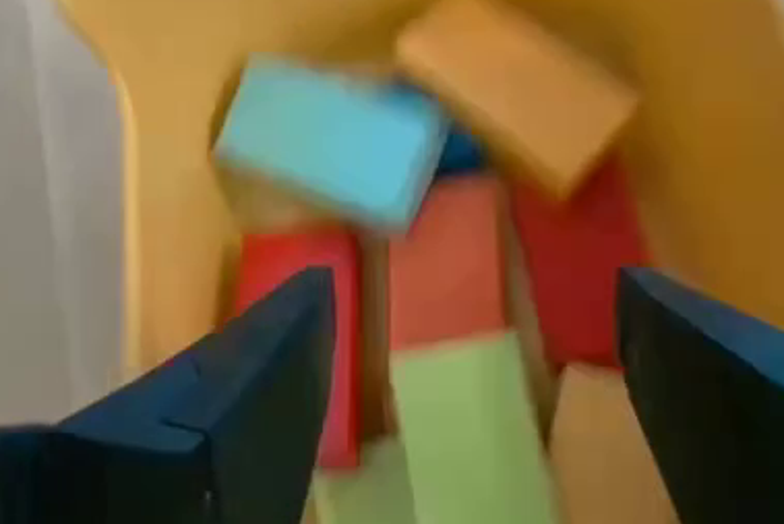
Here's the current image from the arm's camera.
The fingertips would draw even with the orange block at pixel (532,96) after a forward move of 6.7 centimeters.
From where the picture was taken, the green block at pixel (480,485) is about 13.5 centimeters away.
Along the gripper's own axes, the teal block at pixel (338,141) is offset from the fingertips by 3.1 centimeters left, 0.6 centimeters up and 6.4 centimeters forward.
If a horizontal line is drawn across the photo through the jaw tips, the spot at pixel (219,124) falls above it.
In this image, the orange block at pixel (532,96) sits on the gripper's right.
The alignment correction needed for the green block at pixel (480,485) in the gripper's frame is 0.2 centimeters right and 5.0 centimeters down.
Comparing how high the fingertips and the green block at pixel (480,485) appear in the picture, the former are higher.
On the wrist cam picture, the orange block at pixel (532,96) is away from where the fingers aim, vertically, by 1.6 centimeters up.
